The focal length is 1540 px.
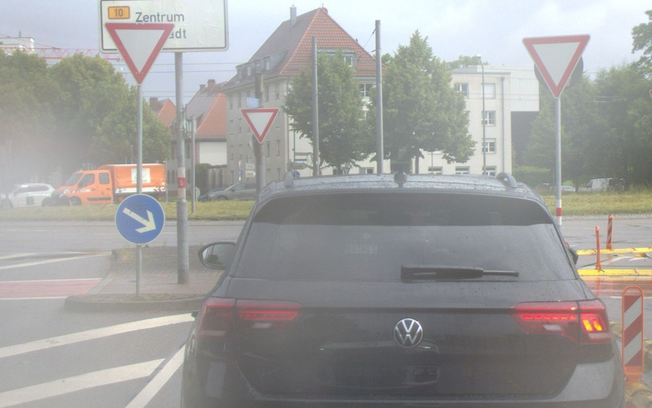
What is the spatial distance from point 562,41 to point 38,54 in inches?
308

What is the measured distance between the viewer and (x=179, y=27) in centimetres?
2230

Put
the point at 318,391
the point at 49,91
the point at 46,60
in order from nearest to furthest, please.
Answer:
1. the point at 318,391
2. the point at 49,91
3. the point at 46,60

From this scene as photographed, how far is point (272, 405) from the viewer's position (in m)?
5.67

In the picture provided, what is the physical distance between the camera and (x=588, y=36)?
18054 mm

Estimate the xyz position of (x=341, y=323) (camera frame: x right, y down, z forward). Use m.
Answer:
(0.06, 0.44, 5.69)

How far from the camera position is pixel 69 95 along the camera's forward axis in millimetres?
22203

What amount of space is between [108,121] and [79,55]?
1.04 meters

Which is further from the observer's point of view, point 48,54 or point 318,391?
point 48,54

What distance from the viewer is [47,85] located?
870 inches

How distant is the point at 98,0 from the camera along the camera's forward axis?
72.5ft

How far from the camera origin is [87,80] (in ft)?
72.8

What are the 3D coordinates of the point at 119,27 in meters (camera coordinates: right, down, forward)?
(-2.43, -2.06, 18.22)

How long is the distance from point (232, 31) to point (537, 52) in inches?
227

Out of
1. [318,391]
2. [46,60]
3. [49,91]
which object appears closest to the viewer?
[318,391]

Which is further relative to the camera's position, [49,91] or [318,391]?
[49,91]

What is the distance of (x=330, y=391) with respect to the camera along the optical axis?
5698 mm

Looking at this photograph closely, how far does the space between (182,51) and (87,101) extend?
155cm

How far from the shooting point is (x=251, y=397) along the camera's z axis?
226 inches

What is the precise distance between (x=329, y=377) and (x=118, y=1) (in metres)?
17.2

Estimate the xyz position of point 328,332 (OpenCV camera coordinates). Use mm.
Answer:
(10, 466, 5657)

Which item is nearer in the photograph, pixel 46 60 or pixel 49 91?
pixel 49 91

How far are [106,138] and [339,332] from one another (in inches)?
503
